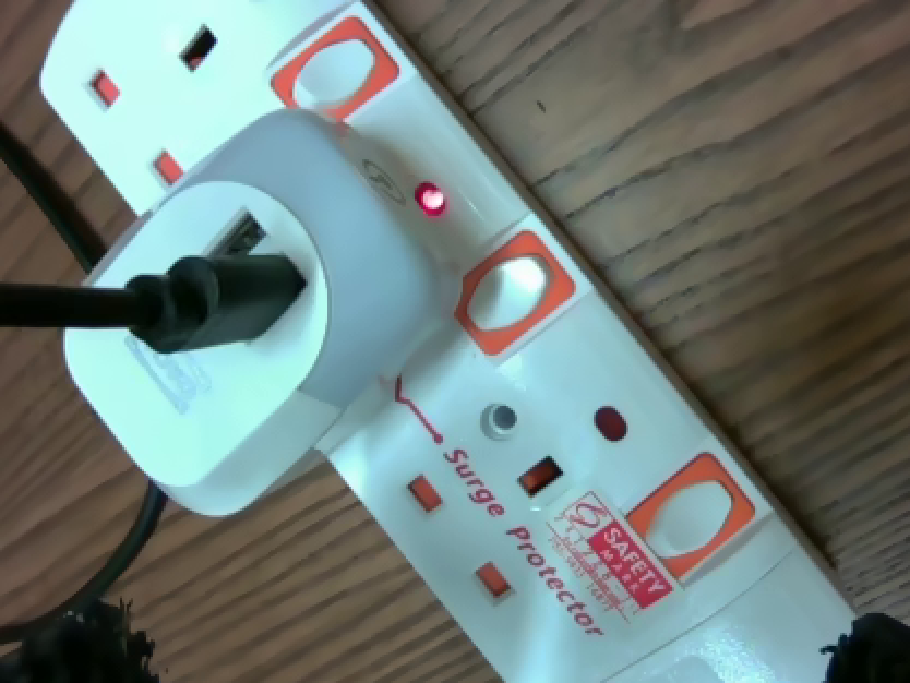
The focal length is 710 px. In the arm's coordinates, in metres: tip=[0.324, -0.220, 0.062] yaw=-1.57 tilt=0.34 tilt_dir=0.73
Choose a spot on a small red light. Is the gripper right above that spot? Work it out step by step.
Small red light: pixel (430, 195)
Spot straight below the gripper: (556, 530)
Offset right in the image ≈ -0.026 m
Offset up in the image ≈ 0.063 m
Image right, in the arm's axes = (cos(yaw), sin(yaw)) = (cos(-1.57), sin(-1.57)) = (0.001, -1.000)
Image up, in the arm's axes = (-sin(yaw), cos(yaw)) = (1.000, 0.001)
Move = offset right × image right + offset up × image up = -0.026 × (0.001, -1.000) + 0.063 × (1.000, 0.001) = (0.063, 0.026) m
Goal = tip + move = (0.324, -0.220) + (0.063, 0.026) = (0.387, -0.194) m
Distance to move = √(0.063² + 0.026²) = 0.068 m
Lined up (within 0.02 m)? 0.068 ≥ 0.02, so no
